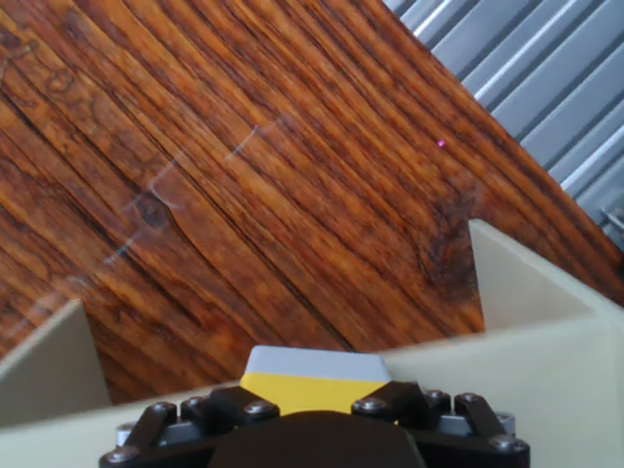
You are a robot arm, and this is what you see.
- How far back from the lens is pixel (160, 388)?
- 59.2cm
- please estimate depth for pixel (614, 268)
- 57.2cm
- What is the depth value of pixel (56, 242)?
- 55.5cm
- What's the z-distance of pixel (532, 150) from the camera?
- 54.4cm
- Give me the range from the camera to pixel (30, 265).
- 55.9cm
